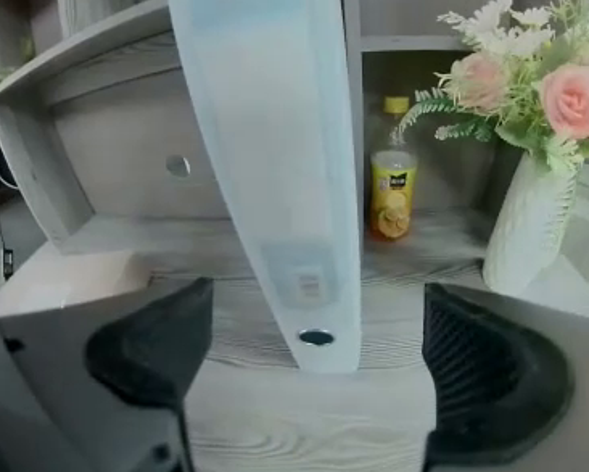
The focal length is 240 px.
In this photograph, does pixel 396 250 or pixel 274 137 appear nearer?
pixel 274 137

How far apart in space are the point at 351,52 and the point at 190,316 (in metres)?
0.20

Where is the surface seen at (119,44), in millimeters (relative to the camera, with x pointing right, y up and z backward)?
(-252, 241, -228)

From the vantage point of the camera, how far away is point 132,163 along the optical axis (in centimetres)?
41.4

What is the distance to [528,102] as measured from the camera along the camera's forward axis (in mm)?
104

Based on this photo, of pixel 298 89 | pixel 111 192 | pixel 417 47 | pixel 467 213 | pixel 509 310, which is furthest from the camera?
pixel 111 192

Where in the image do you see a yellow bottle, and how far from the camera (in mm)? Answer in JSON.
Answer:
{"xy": [395, 189], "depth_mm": 292}

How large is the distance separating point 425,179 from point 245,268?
0.32 metres

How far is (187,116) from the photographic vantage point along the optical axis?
33.6cm

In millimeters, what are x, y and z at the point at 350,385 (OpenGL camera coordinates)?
(51, -149, -230)

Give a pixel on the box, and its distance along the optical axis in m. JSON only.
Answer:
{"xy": [272, 121], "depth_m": 0.083}

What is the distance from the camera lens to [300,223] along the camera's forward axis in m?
0.11

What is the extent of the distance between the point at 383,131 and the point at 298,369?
313 mm

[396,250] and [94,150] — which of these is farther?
[94,150]

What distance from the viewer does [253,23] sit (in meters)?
0.06

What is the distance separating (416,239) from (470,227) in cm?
10.0

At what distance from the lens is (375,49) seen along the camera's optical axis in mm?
147

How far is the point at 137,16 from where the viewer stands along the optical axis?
0.15 m

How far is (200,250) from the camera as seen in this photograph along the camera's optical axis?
1.345 ft
